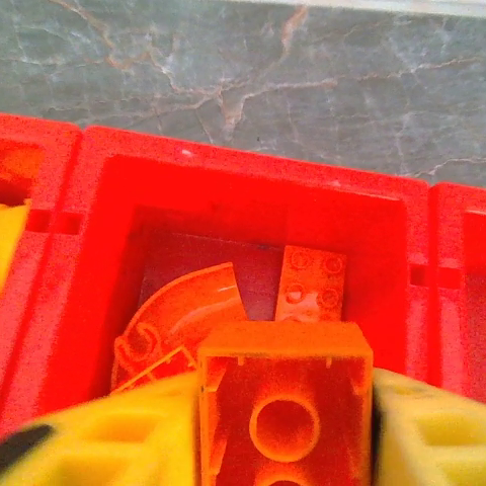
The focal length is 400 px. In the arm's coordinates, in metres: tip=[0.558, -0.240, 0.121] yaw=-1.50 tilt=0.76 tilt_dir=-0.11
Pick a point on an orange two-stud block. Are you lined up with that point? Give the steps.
Orange two-stud block: at (287, 389)
Where the gripper would land, going straight down: (281, 391)
Gap right in the image ≈ -0.002 m
Gap up in the image ≈ 0.002 m
Image right, in the arm's axes = (cos(yaw), sin(yaw)) = (cos(-1.50), sin(-1.50)) = (0.071, -0.997)
Image up, in the arm's axes = (-sin(yaw), cos(yaw)) = (0.997, 0.071)
Move = gap right · image right + gap up · image up = -0.002 · (0.071, -0.997) + 0.002 · (0.997, 0.071) = (0.002, 0.002) m
Target = tip + move = (0.558, -0.240) + (0.002, 0.002) = (0.560, -0.238) m
Length of the move = √(0.002² + 0.002²) = 0.003 m
Lined up (within 0.02 m)? 0.003 < 0.02, so yes
